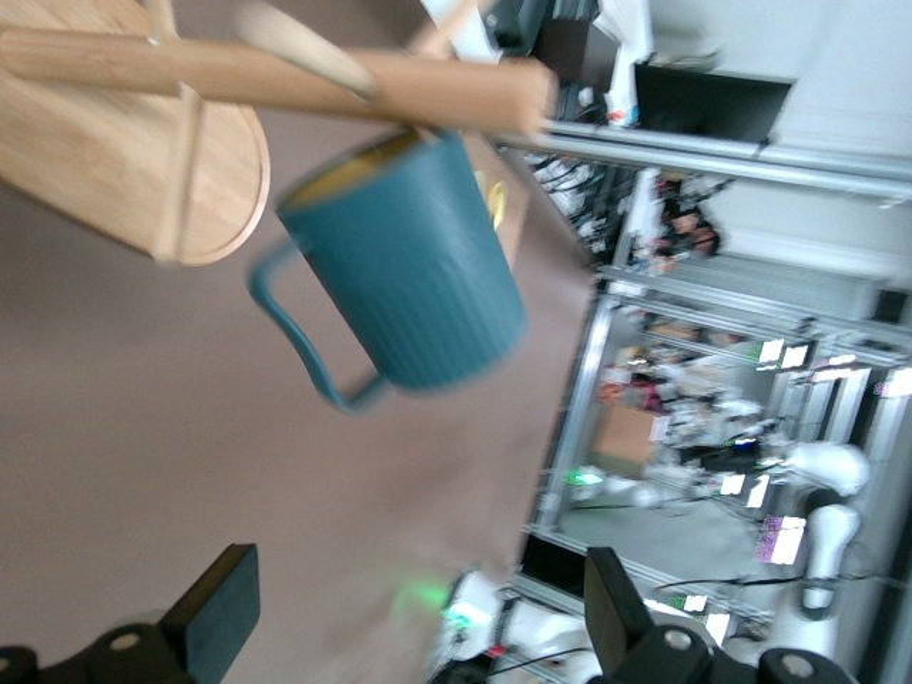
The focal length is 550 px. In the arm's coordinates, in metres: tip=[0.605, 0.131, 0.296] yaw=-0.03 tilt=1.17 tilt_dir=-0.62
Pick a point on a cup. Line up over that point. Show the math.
Cup: pixel (391, 227)
Where the gripper would land: left of the picture
Offset right in the picture ≈ 0.080 m
Offset up in the picture ≈ 0.063 m
Picture right, in the arm's axes = (cos(yaw), sin(yaw)) = (cos(-0.03), sin(-0.03)) = (1.000, -0.030)
Picture up, in the arm's axes = (-sin(yaw), cos(yaw)) = (0.030, 1.000)
Move = offset right × picture right + offset up × picture up = 0.080 × (1.000, -0.030) + 0.063 × (0.030, 1.000) = (0.082, 0.061) m
Target = tip + move = (0.605, 0.131) + (0.082, 0.061) = (0.687, 0.192) m
Length of the move = √(0.082² + 0.061²) = 0.102 m
Already lined up (within 0.02 m)? 0.102 ≥ 0.02, so no
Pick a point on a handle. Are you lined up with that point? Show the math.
Handle: pixel (362, 399)
Where the gripper would land: left of the picture
Offset right in the picture ≈ 0.086 m
Offset up in the picture ≈ -0.038 m
Picture right, in the arm's axes = (cos(yaw), sin(yaw)) = (cos(-0.03), sin(-0.03)) = (1.000, -0.030)
Picture up, in the arm's axes = (-sin(yaw), cos(yaw)) = (0.030, 1.000)
Move = offset right × picture right + offset up × picture up = 0.086 × (1.000, -0.030) + (-0.038) × (0.030, 1.000) = (0.085, -0.041) m
Target = tip + move = (0.605, 0.131) + (0.085, -0.041) = (0.690, 0.090) m
Length of the move = √(0.085² + (-0.041)²) = 0.094 m
Lined up (within 0.02 m)? 0.094 ≥ 0.02, so no
